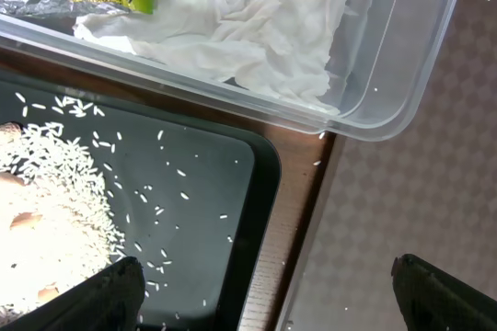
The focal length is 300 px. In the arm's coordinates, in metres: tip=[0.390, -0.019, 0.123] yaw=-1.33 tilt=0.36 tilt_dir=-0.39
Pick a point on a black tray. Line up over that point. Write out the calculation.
Black tray: pixel (208, 211)
Going straight down, the gripper lands at: (226, 183)
Error right in the image ≈ -0.014 m
Error up in the image ≈ -0.022 m
Image right, in the arm's axes = (cos(yaw), sin(yaw)) = (cos(-1.33), sin(-1.33)) = (0.238, -0.971)
Image up, in the arm's axes = (-sin(yaw), cos(yaw)) = (0.971, 0.238)
Move = error right × image right + error up × image up = -0.014 × (0.238, -0.971) + (-0.022) × (0.971, 0.238) = (-0.025, 0.008) m
Target = tip + move = (0.390, -0.019) + (-0.025, 0.008) = (0.365, -0.011) m
Distance to move = √((-0.025)² + 0.008²) = 0.026 m
Lined up before moving (within 0.02 m)? 0.026 ≥ 0.02, so no
